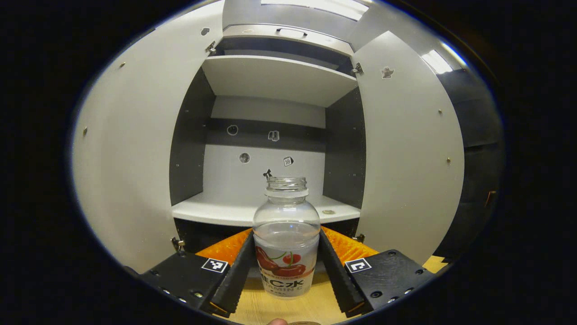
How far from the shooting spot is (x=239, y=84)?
0.412 meters

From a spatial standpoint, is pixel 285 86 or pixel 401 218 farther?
pixel 285 86

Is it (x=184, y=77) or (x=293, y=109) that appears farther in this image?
(x=293, y=109)

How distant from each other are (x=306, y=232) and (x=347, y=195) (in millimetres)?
356

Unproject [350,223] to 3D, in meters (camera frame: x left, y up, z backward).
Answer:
(-0.179, -0.190, -0.354)

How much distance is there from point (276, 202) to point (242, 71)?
437mm

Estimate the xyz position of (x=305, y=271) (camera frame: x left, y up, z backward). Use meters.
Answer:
(-0.017, -0.113, -0.099)

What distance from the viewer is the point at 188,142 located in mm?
321

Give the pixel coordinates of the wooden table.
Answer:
[266, 309]

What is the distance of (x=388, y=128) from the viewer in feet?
0.834

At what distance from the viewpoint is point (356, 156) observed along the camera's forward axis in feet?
1.243

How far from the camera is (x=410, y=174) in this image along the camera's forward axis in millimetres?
196

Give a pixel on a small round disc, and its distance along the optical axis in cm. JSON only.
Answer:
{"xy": [328, 211], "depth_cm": 34.2}

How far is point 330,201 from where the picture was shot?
1.529ft

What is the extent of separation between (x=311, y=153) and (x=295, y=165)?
85 mm

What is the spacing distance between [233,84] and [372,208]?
1.954 feet

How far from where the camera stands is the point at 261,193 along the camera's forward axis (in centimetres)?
53.8

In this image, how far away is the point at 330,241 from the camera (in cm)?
10.6

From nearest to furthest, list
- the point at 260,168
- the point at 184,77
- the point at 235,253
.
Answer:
the point at 235,253, the point at 184,77, the point at 260,168
